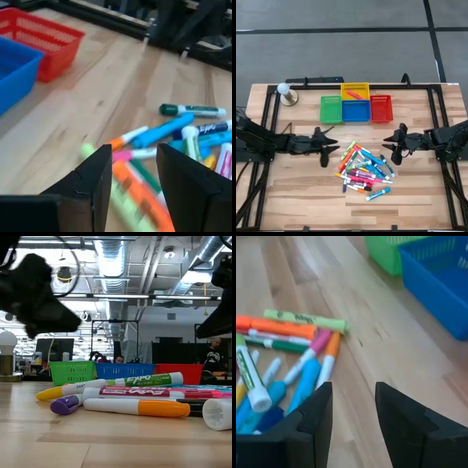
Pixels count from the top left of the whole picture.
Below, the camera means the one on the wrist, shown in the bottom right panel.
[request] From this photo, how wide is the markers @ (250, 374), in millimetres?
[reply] Somewhere near 16 millimetres.
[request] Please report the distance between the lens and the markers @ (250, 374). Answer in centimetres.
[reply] Estimated at 21.4 centimetres.
